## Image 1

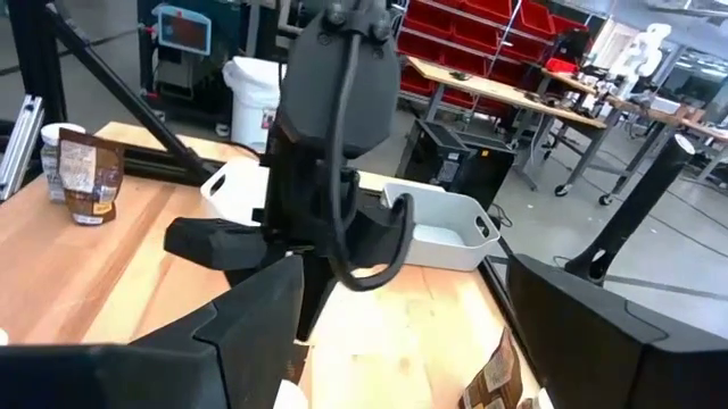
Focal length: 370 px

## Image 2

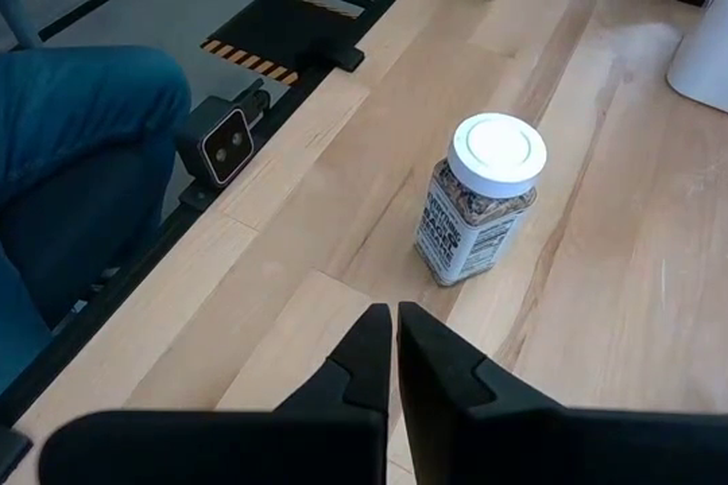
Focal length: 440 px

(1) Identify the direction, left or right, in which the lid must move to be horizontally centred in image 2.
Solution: left
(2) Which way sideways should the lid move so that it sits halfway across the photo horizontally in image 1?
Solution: right
